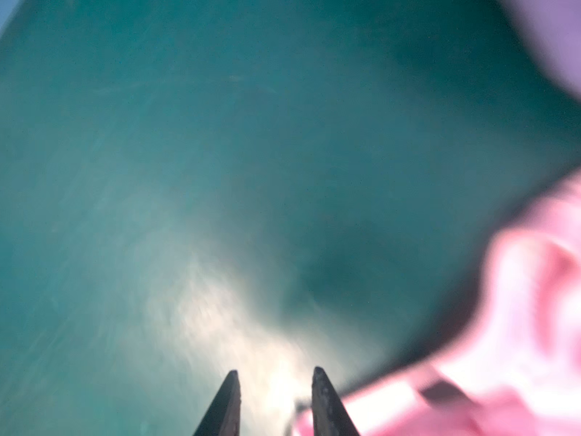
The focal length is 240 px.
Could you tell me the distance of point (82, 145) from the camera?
126mm

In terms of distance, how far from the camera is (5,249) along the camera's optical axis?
0.132m

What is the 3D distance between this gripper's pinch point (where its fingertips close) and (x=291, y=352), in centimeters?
3.9

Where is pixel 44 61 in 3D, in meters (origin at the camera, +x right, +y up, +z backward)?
(-0.133, 0.079, -0.125)

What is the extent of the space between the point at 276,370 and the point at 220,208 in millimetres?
86

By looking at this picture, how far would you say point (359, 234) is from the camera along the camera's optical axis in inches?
4.84

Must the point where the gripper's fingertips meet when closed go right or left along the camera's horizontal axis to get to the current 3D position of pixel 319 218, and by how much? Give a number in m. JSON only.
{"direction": "right", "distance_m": 0.020}

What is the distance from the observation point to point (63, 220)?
12.9 centimetres

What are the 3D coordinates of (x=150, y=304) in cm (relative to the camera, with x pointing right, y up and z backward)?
(-7.8, -4.5, -13.0)

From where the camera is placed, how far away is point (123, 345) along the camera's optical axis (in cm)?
13.2

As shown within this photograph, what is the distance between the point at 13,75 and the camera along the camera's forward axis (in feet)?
0.413

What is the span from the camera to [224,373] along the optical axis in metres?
0.131

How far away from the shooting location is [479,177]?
119 millimetres

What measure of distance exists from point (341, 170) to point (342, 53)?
5.1 centimetres

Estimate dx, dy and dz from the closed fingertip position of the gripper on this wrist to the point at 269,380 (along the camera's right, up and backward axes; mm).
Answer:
(-5, -30, -37)

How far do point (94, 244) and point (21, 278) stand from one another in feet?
0.172

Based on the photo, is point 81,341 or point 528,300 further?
point 81,341

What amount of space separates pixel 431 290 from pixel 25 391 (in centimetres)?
24.0

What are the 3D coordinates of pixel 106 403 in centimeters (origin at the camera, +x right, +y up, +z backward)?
(-10.9, -10.2, -13.5)

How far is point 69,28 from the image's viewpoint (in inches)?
4.83

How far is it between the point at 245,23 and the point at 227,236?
0.098 meters

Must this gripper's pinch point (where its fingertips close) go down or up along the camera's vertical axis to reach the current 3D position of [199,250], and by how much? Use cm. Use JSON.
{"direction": "up", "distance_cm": 3.6}

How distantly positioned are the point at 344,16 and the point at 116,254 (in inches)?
6.36
